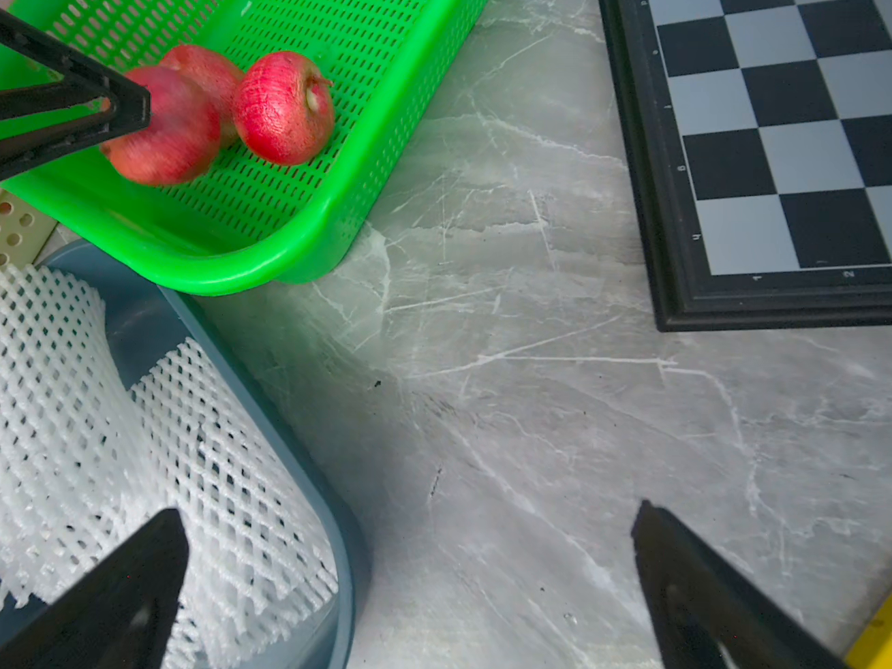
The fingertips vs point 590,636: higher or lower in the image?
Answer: higher
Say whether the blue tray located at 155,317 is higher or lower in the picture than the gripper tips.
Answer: higher
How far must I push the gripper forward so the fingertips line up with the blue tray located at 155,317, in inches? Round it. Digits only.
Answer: 8
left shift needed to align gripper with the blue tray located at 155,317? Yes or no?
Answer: yes
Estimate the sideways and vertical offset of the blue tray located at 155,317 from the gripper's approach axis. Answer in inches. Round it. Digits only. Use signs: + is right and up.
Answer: (-7, -3)
